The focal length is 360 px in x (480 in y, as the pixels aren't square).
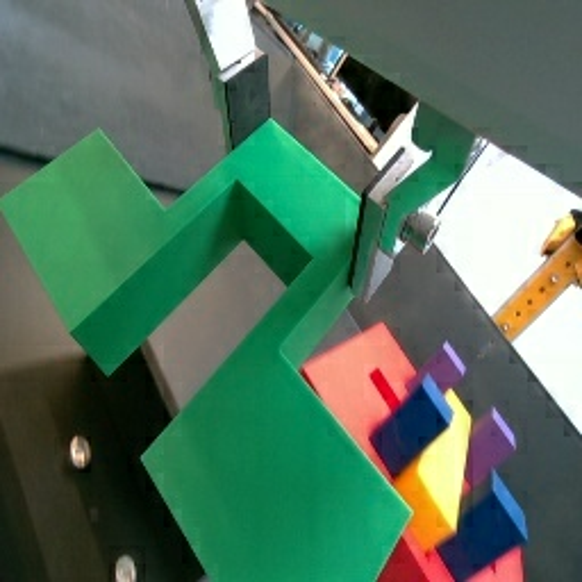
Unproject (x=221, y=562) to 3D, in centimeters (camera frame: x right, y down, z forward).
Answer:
(-1.5, 4.7, 8.1)

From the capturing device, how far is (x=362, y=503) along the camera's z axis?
0.087 m

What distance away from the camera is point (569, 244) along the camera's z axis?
1.617 ft

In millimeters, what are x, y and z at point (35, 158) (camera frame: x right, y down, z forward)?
(-199, -80, 280)

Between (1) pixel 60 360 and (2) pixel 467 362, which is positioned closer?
(1) pixel 60 360

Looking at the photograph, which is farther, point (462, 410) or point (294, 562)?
point (462, 410)

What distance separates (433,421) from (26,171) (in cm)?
34.2

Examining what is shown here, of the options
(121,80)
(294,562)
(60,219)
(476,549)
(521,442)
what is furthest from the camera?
(521,442)

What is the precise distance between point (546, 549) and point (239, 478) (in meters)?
0.543

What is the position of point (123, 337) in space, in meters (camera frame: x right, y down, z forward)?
(-0.058, 0.013, 0.128)

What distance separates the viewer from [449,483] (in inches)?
10.74

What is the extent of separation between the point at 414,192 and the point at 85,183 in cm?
11.4

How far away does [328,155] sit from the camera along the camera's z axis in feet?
1.930

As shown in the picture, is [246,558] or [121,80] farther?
[121,80]

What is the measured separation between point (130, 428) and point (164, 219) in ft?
0.382

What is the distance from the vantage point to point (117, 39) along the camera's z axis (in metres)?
0.333

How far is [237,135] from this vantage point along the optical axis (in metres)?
0.142

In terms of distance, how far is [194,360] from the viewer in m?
0.285

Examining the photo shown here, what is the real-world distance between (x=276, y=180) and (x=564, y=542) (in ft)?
1.777

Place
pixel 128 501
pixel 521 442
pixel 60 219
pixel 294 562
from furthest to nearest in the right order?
pixel 521 442 > pixel 128 501 > pixel 60 219 > pixel 294 562

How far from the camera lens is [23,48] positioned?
10.58 inches

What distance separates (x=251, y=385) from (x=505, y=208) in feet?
3.052

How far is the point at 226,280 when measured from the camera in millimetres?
380
